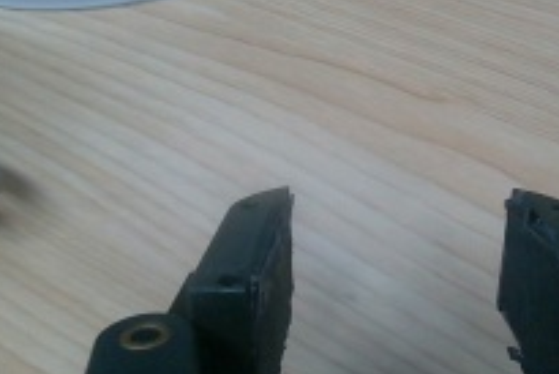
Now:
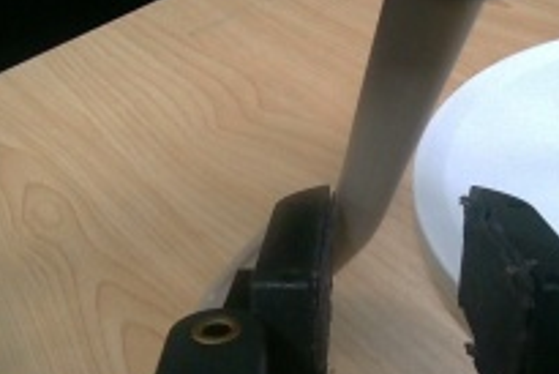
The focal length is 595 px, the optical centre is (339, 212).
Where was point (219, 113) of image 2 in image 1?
out of view
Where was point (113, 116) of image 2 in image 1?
out of view
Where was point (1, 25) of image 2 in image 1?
out of view
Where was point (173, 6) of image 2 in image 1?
out of view
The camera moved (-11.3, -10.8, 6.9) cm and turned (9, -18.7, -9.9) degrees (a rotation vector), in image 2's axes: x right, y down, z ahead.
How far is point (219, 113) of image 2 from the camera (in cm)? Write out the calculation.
Same point in image 1: out of view, so can't triangulate
Depth ≈ 32.7 cm
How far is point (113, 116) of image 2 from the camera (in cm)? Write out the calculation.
Same point in image 1: out of view, so can't triangulate
Depth ≈ 34.5 cm
